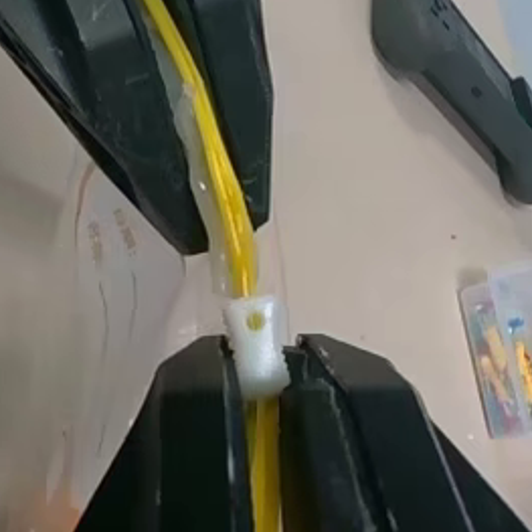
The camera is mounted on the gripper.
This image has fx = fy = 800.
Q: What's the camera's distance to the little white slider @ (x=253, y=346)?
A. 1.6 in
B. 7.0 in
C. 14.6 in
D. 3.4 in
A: D.
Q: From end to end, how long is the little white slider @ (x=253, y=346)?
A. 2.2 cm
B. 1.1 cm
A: B.
